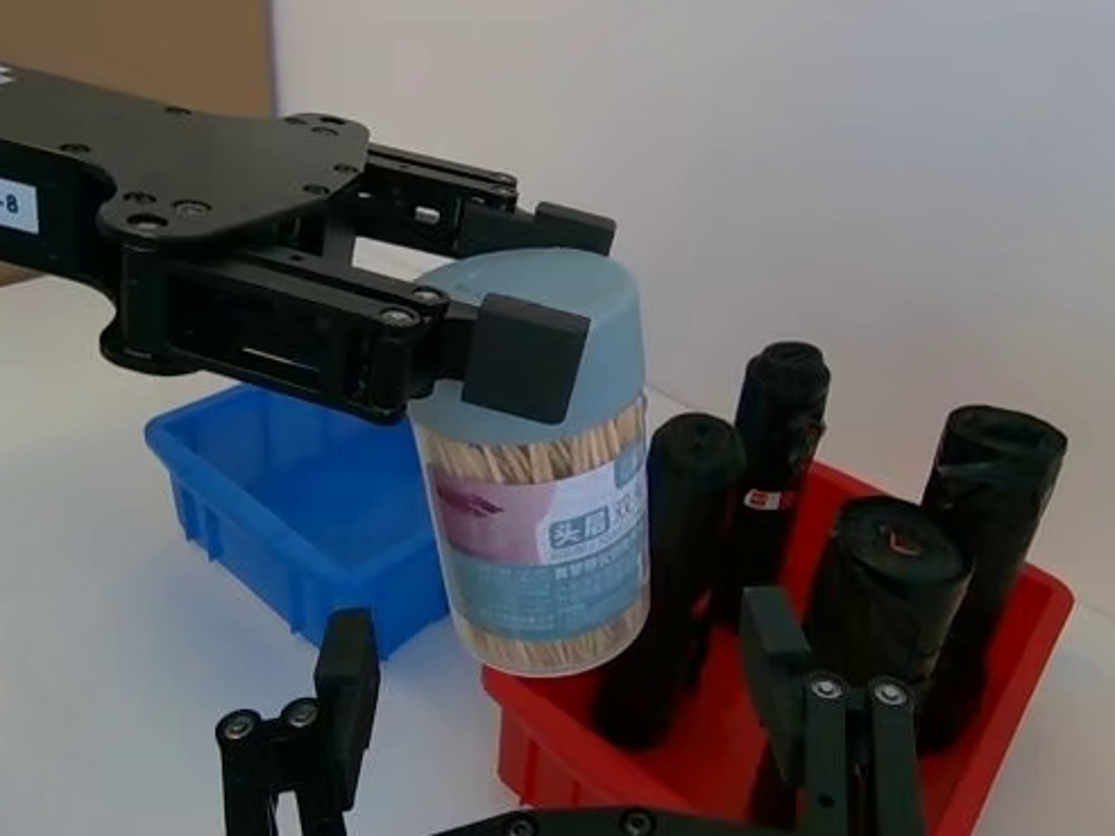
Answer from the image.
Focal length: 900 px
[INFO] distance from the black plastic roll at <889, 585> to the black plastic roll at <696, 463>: 78 mm
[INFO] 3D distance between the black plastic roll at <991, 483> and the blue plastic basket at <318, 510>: 364 mm
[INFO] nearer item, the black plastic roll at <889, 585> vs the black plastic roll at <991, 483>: The black plastic roll at <889, 585>
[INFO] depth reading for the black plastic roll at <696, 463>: 331 mm
